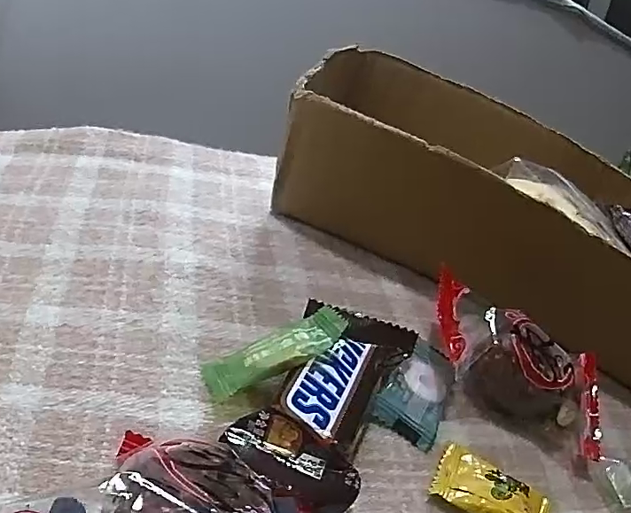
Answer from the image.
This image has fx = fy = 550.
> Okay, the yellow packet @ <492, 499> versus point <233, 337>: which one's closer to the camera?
the yellow packet @ <492, 499>
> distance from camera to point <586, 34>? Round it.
76 centimeters
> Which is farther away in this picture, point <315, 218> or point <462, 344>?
point <315, 218>
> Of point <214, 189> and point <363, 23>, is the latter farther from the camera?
yes
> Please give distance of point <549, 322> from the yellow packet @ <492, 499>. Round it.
12 centimeters
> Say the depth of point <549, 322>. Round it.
25 centimeters
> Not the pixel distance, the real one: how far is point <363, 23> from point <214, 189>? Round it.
53 centimeters
